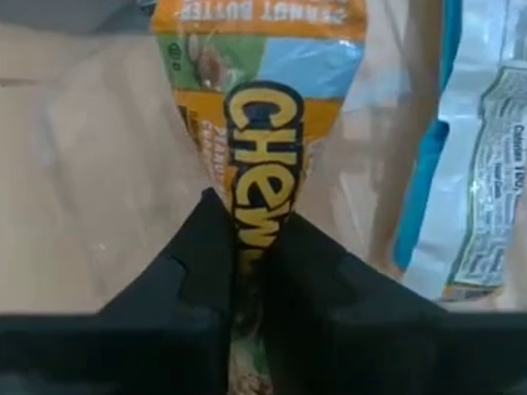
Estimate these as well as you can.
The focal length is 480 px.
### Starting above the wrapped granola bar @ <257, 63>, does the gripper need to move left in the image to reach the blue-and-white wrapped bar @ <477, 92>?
no

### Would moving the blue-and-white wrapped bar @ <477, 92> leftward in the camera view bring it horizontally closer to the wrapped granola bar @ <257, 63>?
yes

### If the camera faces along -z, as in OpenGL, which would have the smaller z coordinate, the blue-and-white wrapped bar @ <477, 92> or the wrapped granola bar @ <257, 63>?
the blue-and-white wrapped bar

